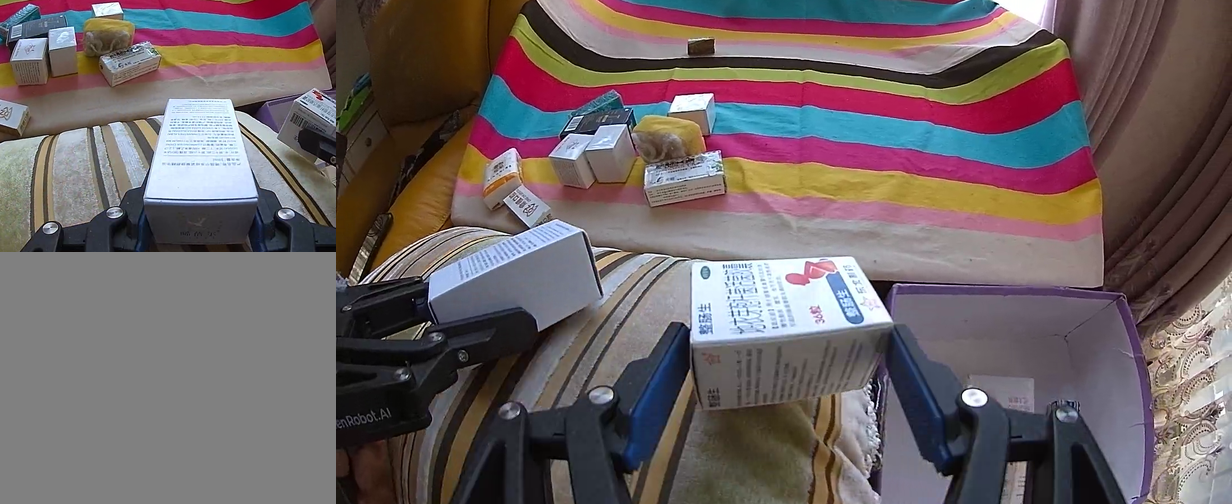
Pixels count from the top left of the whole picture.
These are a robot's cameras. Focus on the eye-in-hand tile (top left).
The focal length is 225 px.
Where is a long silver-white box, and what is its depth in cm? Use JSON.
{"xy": [199, 158], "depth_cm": 9.3}
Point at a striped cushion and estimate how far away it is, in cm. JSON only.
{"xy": [21, 187], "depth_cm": 10.2}
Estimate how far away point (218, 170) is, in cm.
8.8
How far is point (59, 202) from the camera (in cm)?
10.2
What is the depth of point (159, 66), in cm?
30.0
